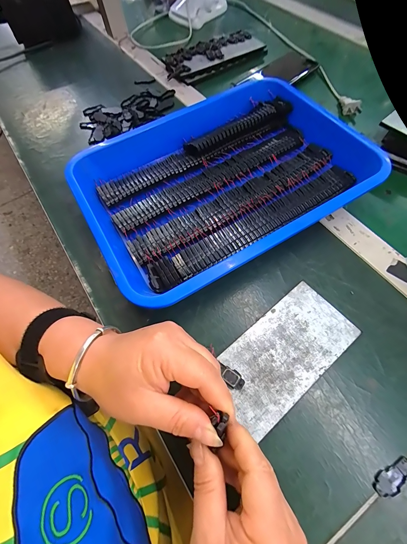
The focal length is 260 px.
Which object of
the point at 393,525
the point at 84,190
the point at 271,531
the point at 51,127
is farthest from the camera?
the point at 51,127

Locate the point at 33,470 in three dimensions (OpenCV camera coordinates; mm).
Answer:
(-113, 131, 171)

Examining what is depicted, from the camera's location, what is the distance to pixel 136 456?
25.9 cm

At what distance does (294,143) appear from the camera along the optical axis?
384 mm

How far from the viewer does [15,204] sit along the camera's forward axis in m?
1.459

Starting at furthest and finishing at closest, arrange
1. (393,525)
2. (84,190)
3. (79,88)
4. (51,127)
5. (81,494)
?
1. (79,88)
2. (51,127)
3. (84,190)
4. (393,525)
5. (81,494)

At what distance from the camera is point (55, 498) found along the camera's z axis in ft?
0.569

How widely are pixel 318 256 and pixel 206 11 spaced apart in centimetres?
67.6

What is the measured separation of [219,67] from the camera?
502 millimetres

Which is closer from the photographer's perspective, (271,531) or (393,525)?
(271,531)

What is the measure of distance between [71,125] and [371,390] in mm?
583

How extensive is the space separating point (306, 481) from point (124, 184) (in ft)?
1.278

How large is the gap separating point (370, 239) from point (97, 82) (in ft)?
1.915

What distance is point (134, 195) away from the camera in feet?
1.189

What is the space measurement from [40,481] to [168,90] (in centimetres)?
57.4

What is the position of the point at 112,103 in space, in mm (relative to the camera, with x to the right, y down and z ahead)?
(-166, -309, 474)

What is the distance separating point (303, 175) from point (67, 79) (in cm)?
52.8

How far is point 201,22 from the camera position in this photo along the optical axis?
609mm

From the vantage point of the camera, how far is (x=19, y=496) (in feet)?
0.528

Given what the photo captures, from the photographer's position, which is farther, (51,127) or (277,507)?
(51,127)

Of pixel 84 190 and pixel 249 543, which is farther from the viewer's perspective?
pixel 84 190

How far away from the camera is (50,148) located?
0.435 m

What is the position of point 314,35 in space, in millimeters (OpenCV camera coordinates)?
(238, -505, 552)
